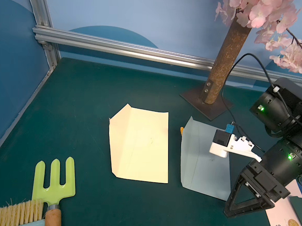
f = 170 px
The real-world width of the cream envelope @ (139, 147) is close to 0.14 m.
Of the cream envelope @ (139, 147) and the green fork @ (54, 179), the one sitting further away is the cream envelope.
Relative to the camera, the grey-blue envelope @ (204, 163) sits at a depth of 0.42 m.
